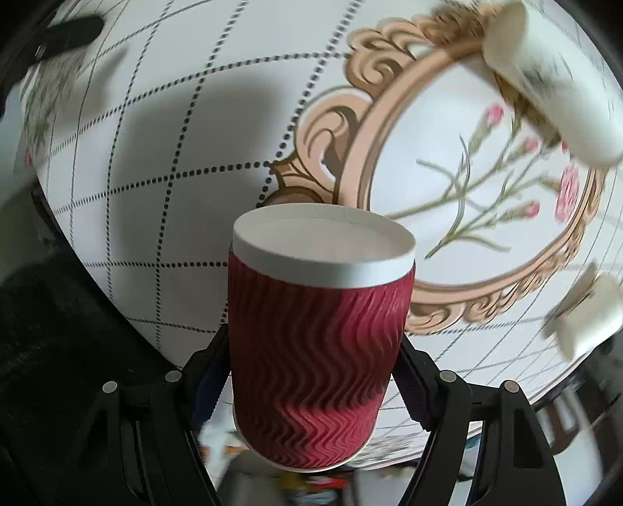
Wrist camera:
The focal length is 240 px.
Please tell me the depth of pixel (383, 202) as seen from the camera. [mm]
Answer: 118
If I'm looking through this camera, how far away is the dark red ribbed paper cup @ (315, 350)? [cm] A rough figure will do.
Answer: 7
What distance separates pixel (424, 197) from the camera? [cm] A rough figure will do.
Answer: 11
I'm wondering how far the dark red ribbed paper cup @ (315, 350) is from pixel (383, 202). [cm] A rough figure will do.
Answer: 8
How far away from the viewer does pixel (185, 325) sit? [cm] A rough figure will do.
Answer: 17
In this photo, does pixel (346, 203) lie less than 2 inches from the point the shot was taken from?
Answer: no
